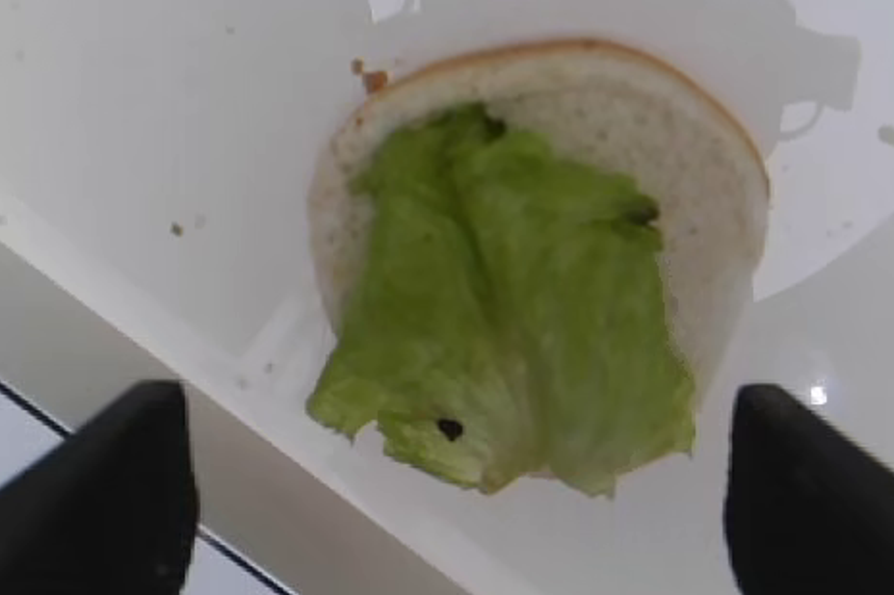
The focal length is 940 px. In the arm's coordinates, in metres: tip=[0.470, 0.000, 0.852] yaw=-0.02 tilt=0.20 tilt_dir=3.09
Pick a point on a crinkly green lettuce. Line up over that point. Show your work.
Crinkly green lettuce: pixel (507, 301)
Spot straight below the gripper: (514, 290)
Offset right in the image ~ -0.002 m
Offset up in the image ~ -0.003 m
Image right, in the arm's axes = (cos(yaw), sin(yaw)) = (cos(-0.02), sin(-0.02)) = (1.000, -0.020)
Image up, in the arm's axes = (-sin(yaw), cos(yaw)) = (0.020, 1.000)
Move = offset right * image right + offset up * image up = -0.002 * (1.000, -0.020) + (-0.003) * (0.020, 1.000) = (-0.002, -0.003) m
New position = tip + move = (0.470, 0.000) + (-0.002, -0.003) = (0.468, -0.003) m
Length of the move = sqrt((-0.002)**2 + (-0.003)**2) = 0.004 m
Lined up already (within 0.02 m)? 0.004 < 0.02, so yes
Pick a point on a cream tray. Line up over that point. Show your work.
Cream tray: pixel (131, 51)
Spot straight below the gripper: (514, 290)
Offset right in the image ~ -0.082 m
Offset up in the image ~ 0.031 m
Image right, in the arm's axes = (cos(yaw), sin(yaw)) = (cos(-0.02), sin(-0.02)) = (1.000, -0.020)
Image up, in the arm's axes = (-sin(yaw), cos(yaw)) = (0.020, 1.000)
Move = offset right * image right + offset up * image up = -0.082 * (1.000, -0.020) + 0.031 * (0.020, 1.000) = (-0.081, 0.033) m
New position = tip + move = (0.470, 0.000) + (-0.081, 0.033) = (0.389, 0.033) m
Length of the move = sqrt((-0.081)**2 + 0.033**2) = 0.087 m
Lined up already (within 0.02 m)? 0.087 >= 0.02, so no
